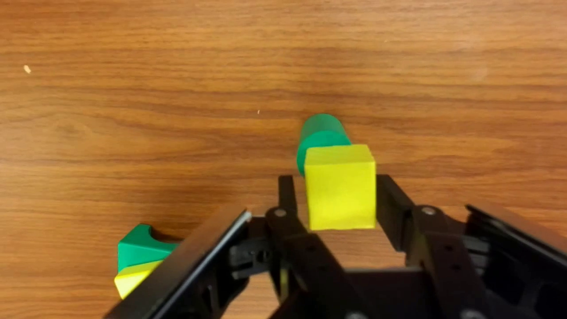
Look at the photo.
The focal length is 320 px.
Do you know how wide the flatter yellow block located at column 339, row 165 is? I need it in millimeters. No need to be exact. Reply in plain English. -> Looks like 30 millimeters.
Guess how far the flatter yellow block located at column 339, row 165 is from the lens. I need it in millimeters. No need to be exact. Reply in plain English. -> 140 millimeters from the camera.
